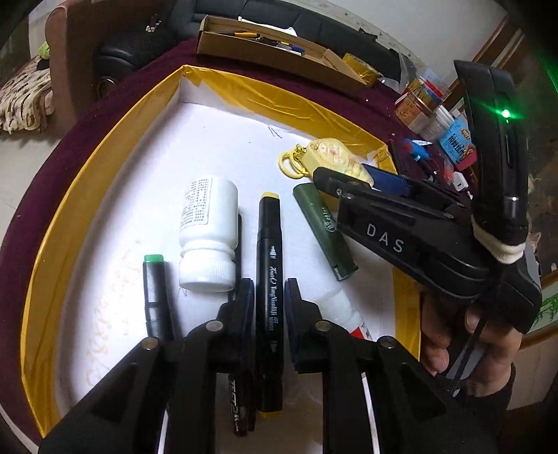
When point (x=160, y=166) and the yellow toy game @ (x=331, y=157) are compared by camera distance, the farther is the yellow toy game @ (x=331, y=157).
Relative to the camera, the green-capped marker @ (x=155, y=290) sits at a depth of 3.8 in.
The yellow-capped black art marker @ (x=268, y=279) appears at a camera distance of 4.6 in.
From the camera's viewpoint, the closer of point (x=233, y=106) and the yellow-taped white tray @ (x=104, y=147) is the yellow-taped white tray @ (x=104, y=147).
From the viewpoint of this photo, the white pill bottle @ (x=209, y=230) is 4.1 in away.
